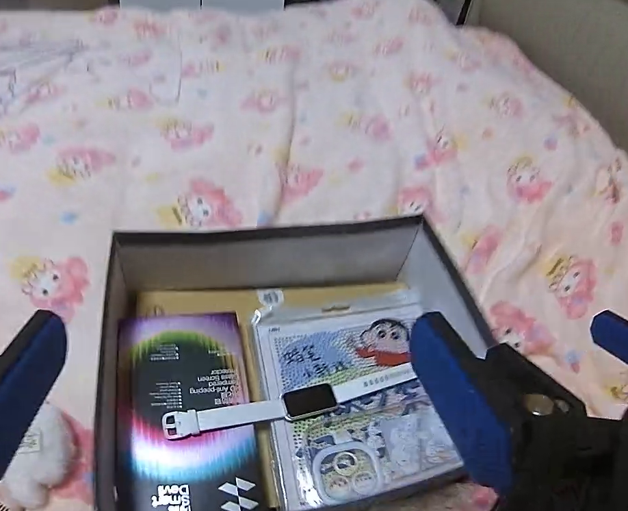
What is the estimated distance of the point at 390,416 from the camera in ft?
1.104

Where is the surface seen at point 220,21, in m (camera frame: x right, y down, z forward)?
(-0.224, -0.600, 0.940)

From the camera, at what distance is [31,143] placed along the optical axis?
0.516 meters

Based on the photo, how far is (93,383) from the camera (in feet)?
1.069

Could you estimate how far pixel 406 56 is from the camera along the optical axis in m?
0.869

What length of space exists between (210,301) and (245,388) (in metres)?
0.099

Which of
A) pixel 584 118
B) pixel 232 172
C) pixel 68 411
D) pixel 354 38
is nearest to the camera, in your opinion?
pixel 68 411

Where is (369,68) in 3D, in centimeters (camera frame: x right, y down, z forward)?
(13.4, -39.8, 84.7)

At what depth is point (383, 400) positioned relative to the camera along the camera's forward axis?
34.5 cm

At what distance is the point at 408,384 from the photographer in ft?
1.175

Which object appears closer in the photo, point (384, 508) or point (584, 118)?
point (384, 508)

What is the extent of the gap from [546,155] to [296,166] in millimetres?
437

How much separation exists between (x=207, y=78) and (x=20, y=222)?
0.474 m

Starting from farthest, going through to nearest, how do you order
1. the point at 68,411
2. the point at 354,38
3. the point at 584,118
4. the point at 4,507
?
the point at 354,38, the point at 584,118, the point at 68,411, the point at 4,507

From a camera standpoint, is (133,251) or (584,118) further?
(584,118)

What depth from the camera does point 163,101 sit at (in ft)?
2.146

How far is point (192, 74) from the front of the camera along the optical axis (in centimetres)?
74.0

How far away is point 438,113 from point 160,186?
20.53 inches

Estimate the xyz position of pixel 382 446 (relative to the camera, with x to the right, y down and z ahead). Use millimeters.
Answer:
(61, 156, 317)

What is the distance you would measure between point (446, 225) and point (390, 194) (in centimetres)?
9.0

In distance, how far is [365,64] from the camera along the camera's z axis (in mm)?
863

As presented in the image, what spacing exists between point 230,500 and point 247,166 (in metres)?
0.425

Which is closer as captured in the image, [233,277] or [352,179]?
[233,277]
